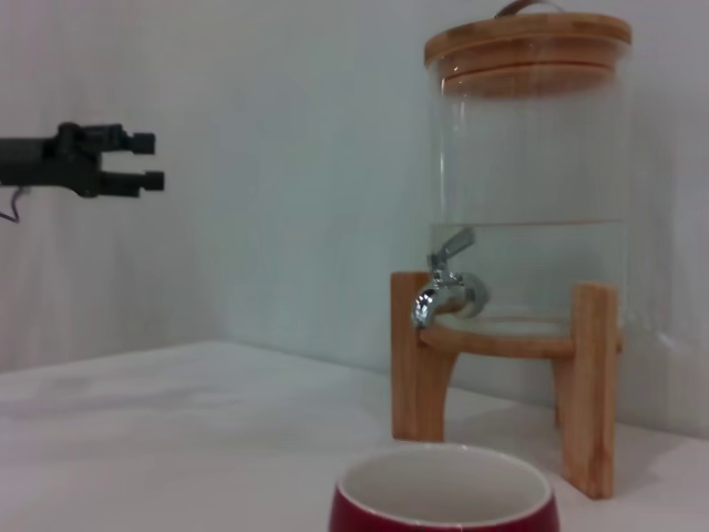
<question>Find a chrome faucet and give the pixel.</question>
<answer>(443, 286)</answer>
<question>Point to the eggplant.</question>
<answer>not in view</answer>
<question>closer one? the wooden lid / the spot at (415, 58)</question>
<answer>the wooden lid</answer>
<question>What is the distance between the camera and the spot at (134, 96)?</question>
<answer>1.216 m</answer>
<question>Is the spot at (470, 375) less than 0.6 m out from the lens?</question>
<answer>no</answer>
